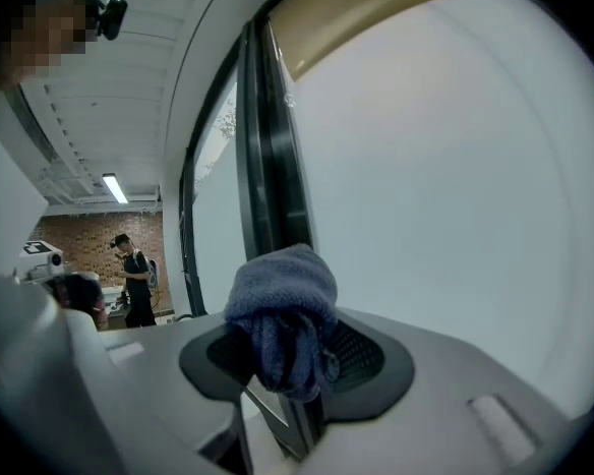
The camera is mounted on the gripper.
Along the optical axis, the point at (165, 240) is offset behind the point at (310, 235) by 169.5 cm.
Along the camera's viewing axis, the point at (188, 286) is 204.9 cm out.
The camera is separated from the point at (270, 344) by 7.3 cm.
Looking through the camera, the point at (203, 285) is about 132.1 cm away.
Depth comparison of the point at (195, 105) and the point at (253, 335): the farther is the point at (195, 105).
